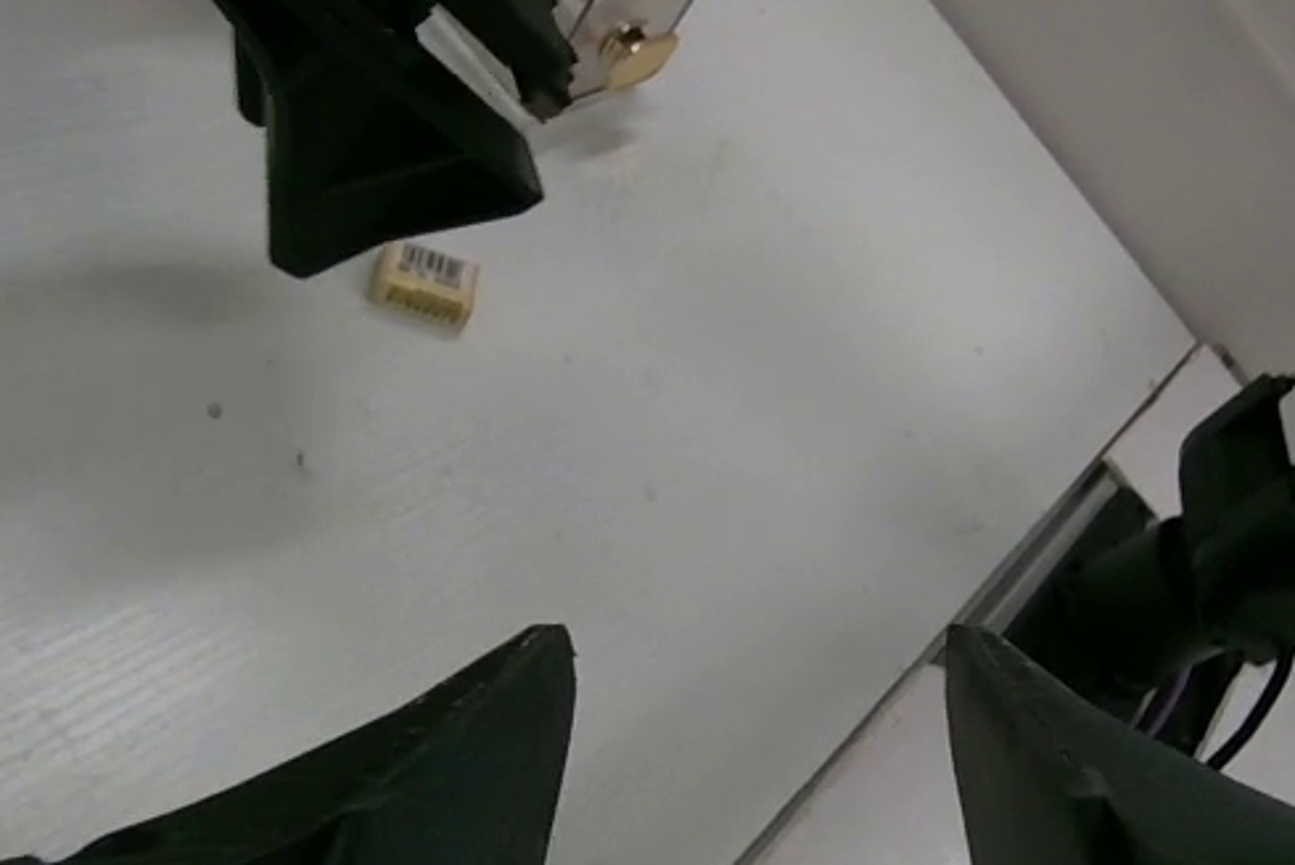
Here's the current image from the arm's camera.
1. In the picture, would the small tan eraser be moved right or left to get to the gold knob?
Right.
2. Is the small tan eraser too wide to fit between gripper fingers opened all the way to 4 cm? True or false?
False.
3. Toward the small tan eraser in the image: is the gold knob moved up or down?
Down.
